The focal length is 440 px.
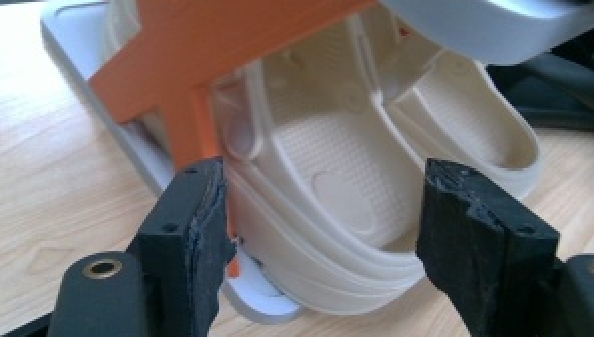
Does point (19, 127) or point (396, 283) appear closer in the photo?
point (396, 283)

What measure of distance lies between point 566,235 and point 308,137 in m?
0.227

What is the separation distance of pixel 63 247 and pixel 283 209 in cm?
10.7

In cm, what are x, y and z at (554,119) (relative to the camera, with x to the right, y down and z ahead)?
(24.0, -4.6, 41.5)

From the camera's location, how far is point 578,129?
436 millimetres

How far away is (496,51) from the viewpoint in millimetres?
96

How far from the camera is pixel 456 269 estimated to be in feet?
0.291

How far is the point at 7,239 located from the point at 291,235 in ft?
0.431

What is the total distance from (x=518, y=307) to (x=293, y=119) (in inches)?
7.28

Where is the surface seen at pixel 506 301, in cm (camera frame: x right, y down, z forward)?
(3.6, 2.3, 7.6)

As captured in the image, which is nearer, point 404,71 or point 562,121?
point 404,71

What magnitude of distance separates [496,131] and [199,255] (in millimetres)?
252

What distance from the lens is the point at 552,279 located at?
0.244ft

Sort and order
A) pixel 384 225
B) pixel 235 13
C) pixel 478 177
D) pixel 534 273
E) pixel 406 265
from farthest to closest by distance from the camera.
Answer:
pixel 384 225, pixel 406 265, pixel 235 13, pixel 478 177, pixel 534 273

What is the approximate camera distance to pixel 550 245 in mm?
73

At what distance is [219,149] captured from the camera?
20.1cm

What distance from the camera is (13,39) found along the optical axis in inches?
10.68

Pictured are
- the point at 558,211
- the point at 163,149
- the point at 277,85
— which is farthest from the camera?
the point at 558,211

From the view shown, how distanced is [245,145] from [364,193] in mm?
68

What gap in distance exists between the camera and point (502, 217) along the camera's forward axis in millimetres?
78

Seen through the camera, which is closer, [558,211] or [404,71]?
[404,71]

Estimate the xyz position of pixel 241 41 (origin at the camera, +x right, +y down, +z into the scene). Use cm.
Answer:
(-1.8, -4.1, 14.0)

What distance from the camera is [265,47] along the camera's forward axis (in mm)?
134
